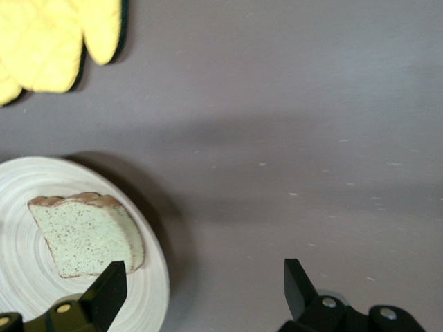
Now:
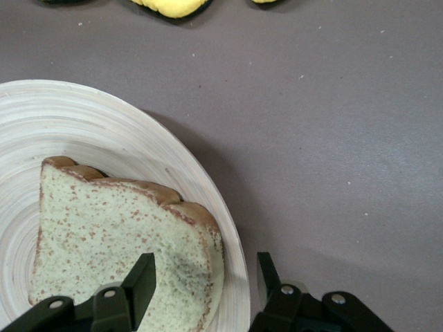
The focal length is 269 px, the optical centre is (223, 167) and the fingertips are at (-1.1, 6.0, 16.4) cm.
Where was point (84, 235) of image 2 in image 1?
[65, 233]
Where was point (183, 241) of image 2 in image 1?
[103, 217]
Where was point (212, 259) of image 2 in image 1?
[119, 220]
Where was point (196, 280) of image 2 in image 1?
[118, 235]
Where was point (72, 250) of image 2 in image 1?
[64, 243]
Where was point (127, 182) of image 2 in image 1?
[69, 198]
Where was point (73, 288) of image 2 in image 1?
[75, 261]
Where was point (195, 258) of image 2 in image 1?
[112, 223]
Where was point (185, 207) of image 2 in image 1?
[98, 200]
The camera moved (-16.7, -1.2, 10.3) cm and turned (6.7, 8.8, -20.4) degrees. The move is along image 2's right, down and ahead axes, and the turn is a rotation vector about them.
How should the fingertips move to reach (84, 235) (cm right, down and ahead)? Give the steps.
Match in image 1: (65, 233)
Lens distortion: small
Corrected for the turn = (65, 233) rotated by (-6.7, -8.8, 20.4) degrees = (-23, 200)
Shift in x = -23 - 84 = -107 px
Pixels from centre = -23 - 223 = -246 px
Depth = (focal length × move right - pixels from centre × move ahead) / shift = (269 × (-16.7) - (-246) × 10.3) / (-107) = (-4492.3 - (-2533.8)) / (-107) = -1958.5 / (-107) = 18.3 cm
Right of the camera ≈ -9.6 cm
Down from the camera ≈ 4.7 cm
From the fingertips = (right, down, depth) - fingertips = (-9.6, 4.7, 18.3) - (-1.1, 6.0, 16.4) = (-8.5, -1.3, 1.9) cm
Between the fingers? no
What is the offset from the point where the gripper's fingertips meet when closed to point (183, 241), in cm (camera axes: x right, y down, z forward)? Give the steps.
Match in image 1: (103, 217)
Lens distortion: small
Corrected for the turn = (103, 217) rotated by (-6.7, -8.8, 20.4) degrees = (30, 197)
Shift in x = 30 - 183 = -153 px
Pixels from centre = 30 - 223 = -193 px
Depth = (focal length × move right - pixels from centre × move ahead) / shift = (269 × (-16.7) - (-193) × 10.3) / (-153) = (-4492.3 - (-1987.9)) / (-153) = -2504.4 / (-153) = 16.4 cm
Right of the camera = (x - centre x) × depth / focal length = (183 - 223) × 16.4 / 269 = -2.4 cm
Down from the camera = (y - centre y) × depth / focal length = (241 - 167) × 16.4 / 269 = 4.5 cm
From the fingertips = (right, down, depth) - fingertips = (-2.4, 4.5, 16.4) - (-1.1, 6.0, 16.4) = (-1.3, -1.5, 0.0) cm
Between the fingers? maybe
